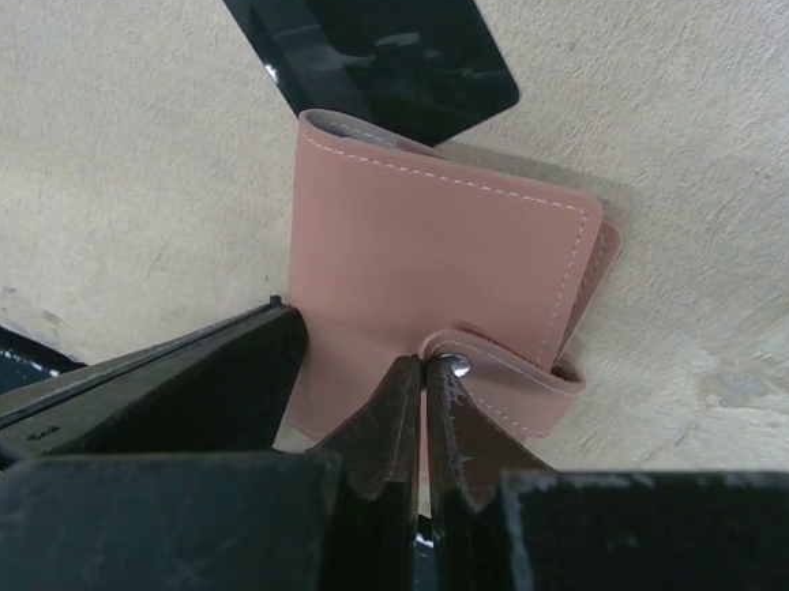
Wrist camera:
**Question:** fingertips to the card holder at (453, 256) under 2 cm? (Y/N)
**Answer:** N

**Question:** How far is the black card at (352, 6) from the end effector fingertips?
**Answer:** I estimate 8.9 cm.

